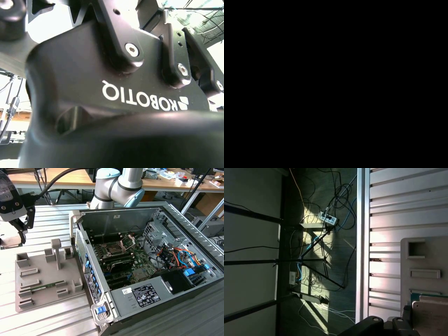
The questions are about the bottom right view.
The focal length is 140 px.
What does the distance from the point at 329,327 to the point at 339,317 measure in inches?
5.76

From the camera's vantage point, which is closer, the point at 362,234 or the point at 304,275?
the point at 362,234

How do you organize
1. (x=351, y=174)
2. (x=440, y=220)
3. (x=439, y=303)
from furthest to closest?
(x=351, y=174) > (x=440, y=220) > (x=439, y=303)

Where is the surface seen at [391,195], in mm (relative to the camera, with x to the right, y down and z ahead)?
(141, -150, 349)

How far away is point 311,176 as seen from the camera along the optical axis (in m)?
1.441

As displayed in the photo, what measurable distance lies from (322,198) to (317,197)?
0.182 ft

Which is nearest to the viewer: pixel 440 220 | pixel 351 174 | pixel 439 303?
pixel 439 303

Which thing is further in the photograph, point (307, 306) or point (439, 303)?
point (307, 306)

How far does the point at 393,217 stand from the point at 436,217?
0.097 m

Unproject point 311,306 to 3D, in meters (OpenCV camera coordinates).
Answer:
(-0.241, 0.534, 1.401)

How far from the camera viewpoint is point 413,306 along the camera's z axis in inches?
5.46

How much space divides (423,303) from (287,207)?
1667 mm

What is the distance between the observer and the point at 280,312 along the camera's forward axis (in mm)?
1542

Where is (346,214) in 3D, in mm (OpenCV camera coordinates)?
(93, -368, 1275)

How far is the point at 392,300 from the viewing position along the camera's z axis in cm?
34.3

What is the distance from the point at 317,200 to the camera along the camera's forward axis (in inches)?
55.50

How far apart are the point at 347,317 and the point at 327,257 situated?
58.2 centimetres

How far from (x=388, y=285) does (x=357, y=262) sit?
9.7cm

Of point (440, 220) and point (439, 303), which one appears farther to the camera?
point (440, 220)

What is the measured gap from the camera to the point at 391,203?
34.9cm

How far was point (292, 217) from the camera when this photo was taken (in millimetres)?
1534

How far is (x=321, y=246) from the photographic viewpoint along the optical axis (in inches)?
53.68
